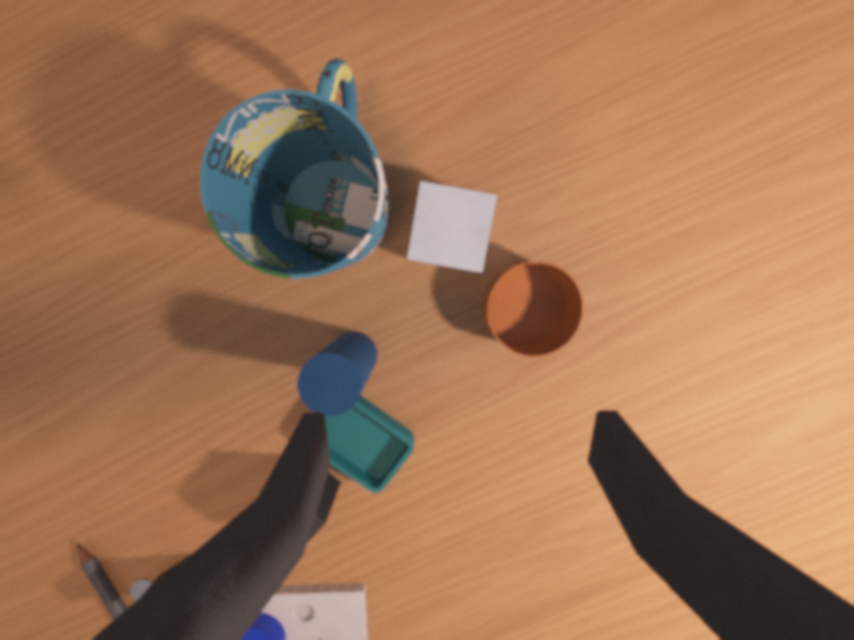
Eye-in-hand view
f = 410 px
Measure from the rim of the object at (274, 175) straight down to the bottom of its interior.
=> 98 mm.
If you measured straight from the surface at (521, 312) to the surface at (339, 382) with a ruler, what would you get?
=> 149 mm.
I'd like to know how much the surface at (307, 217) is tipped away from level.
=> 0 degrees.
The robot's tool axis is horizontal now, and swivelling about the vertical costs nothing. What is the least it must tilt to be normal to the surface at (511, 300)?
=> 90 degrees.
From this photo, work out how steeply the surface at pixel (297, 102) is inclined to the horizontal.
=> 87 degrees.
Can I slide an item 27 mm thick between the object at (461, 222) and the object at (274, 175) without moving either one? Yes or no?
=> No.
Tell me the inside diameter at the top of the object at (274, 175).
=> 86 mm.
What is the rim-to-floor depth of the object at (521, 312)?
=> 32 mm.
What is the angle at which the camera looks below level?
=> 83 degrees.
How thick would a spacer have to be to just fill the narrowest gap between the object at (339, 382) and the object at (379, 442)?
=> 7 mm.
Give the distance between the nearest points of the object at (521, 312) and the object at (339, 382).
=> 84 mm.
